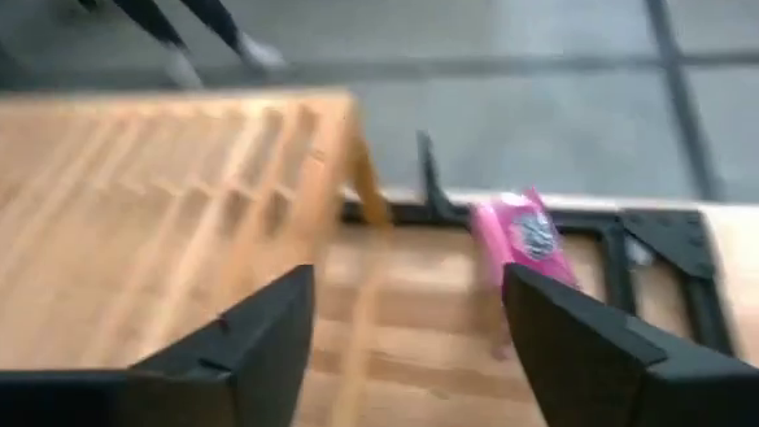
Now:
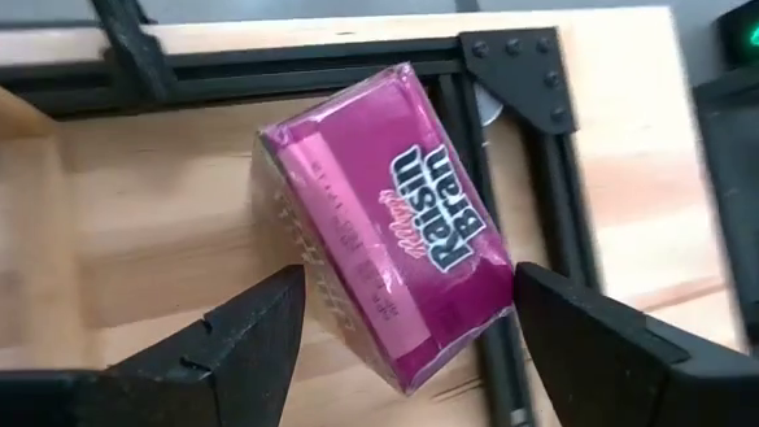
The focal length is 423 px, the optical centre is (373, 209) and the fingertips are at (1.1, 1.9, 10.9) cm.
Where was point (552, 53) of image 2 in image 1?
[697, 225]
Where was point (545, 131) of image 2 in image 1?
[689, 274]
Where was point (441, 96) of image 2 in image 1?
[604, 241]
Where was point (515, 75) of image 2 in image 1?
[666, 236]
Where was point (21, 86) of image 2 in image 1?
[391, 207]
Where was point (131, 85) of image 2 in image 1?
[432, 212]
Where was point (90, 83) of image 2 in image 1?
[415, 210]
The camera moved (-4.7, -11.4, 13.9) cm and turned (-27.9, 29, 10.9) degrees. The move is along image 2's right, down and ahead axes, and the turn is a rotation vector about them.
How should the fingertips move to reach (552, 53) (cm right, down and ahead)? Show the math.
Match in image 1: (697, 225)
Lens distortion: small
With the camera's turn undone = (697, 225) rotated by (27.9, -29, -10.9) degrees = (432, -17)
Parallax in x = 432 − 552 = -120 px
Pixels from centre = 432 − 373 = 59 px
Depth = (focal length × move right − pixels from centre × move ahead) ÷ parallax = (423 × (-4.7) − 59 × 13.9) ÷ (-120) = (-1988.1 − 820.1) ÷ (-120) = -2808.2 ÷ (-120) = 23.4 cm
Right of the camera = (x − centre x) × depth ÷ focal length = (552 − 373) × 23.4 ÷ 423 = 9.9 cm
Down from the camera = (y − centre y) × depth ÷ focal length = (53 − 209) × 23.4 ÷ 423 = -8.6 cm
From the fingertips = (right, down, depth) − fingertips = (9.9, -8.6, 23.4) − (1.1, 1.9, 10.9) = (8.8, -10.5, 12.5) cm
Would the fingertips close on that exact spot? no
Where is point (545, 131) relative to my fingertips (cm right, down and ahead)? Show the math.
Match in image 1: (689, 274)
Lens distortion: small
With the camera's turn undone = (689, 274) rotated by (27.9, -29, -10.9) degrees = (426, 31)
Parallax in x = 426 − 545 = -119 px
Pixels from centre = 426 − 373 = 53 px
Depth = (focal length × move right − pixels from centre × move ahead) ÷ parallax = (423 × (-4.7) − 53 × 13.9) ÷ (-119) = (-1988.1 − 736.7) ÷ (-119) = -2724.8 ÷ (-119) = 22.9 cm
Right of the camera = (x − centre x) × depth ÷ focal length = (545 − 373) × 22.9 ÷ 423 = 9.3 cm
Down from the camera = (y − centre y) × depth ÷ focal length = (131 − 209) × 22.9 ÷ 423 = -4.2 cm
From the fingertips = (right, down, depth) − fingertips = (9.3, -4.2, 22.9) − (1.1, 1.9, 10.9) = (8.2, -6.1, 12.0) cm
Would the fingertips close on that exact spot? no
